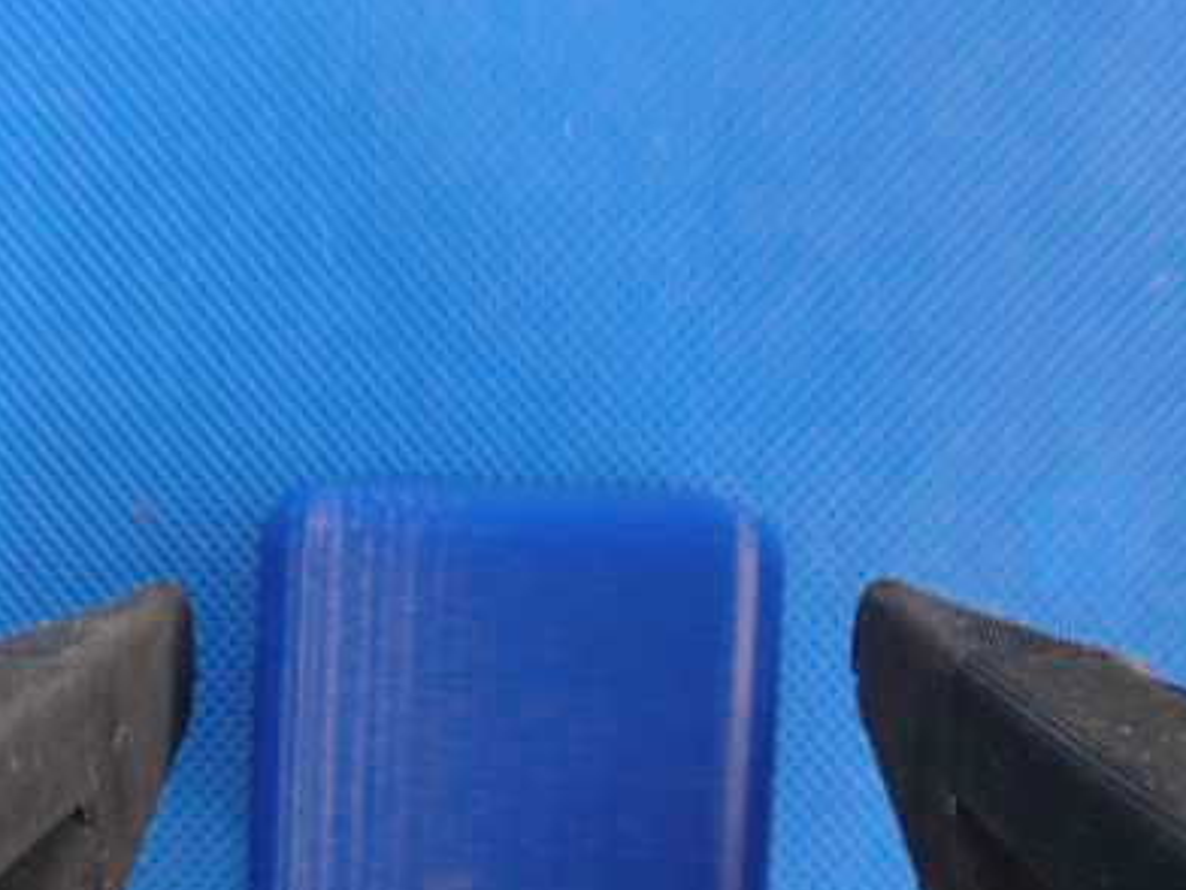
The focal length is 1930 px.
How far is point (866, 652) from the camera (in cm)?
16.2
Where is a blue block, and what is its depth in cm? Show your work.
Position in the image: (515, 749)
Endpoints: (256, 743), (773, 763)
Apparent size = √((773 − 256)² + (763 − 743)²) = 517 px
Physical size ≈ 4.0 cm
Depth = focal length × physical size ÷ apparent size = 1930 × 4.0 ÷ 517 = 14.9 cm
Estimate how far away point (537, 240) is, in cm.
18.5
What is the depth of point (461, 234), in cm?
18.5
